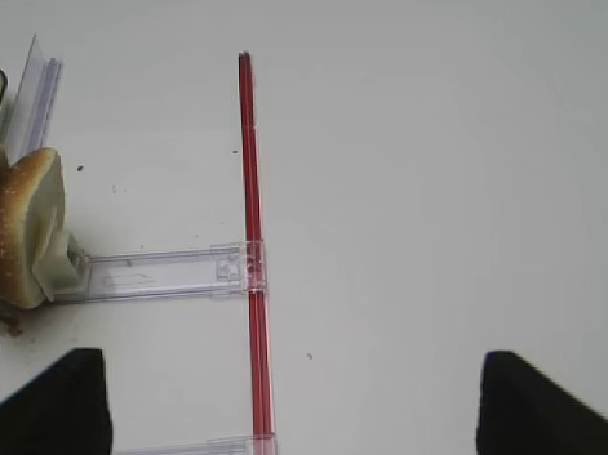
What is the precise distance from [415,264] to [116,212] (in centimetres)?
21.0

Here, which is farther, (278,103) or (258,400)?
(278,103)

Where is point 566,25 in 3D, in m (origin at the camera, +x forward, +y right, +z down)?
(0.573, 0.235, -0.182)

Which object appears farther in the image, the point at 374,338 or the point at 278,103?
the point at 278,103

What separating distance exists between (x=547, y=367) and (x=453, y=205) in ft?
0.42

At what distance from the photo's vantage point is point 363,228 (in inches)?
17.05

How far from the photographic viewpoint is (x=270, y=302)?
397mm

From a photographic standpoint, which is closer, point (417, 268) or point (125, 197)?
point (417, 268)

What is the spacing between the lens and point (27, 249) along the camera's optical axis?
13.48 inches

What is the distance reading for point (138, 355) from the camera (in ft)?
1.23

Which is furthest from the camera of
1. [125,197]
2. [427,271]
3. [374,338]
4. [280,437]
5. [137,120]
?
[137,120]

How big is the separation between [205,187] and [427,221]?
16.0 centimetres

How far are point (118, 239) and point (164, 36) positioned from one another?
0.746 feet

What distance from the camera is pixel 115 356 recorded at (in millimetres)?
375

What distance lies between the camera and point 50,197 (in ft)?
1.20

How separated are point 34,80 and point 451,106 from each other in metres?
0.35

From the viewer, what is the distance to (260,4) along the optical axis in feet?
1.96

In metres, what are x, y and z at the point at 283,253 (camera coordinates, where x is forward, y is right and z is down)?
(0.421, -0.014, 0.017)

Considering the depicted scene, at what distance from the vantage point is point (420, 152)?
1.565 ft

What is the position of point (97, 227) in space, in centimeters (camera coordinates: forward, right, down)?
(43.4, -14.3, 0.0)

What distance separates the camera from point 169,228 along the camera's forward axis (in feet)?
1.42

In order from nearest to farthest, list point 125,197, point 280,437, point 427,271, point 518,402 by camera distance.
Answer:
1. point 518,402
2. point 280,437
3. point 427,271
4. point 125,197

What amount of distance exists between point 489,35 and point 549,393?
52.1cm
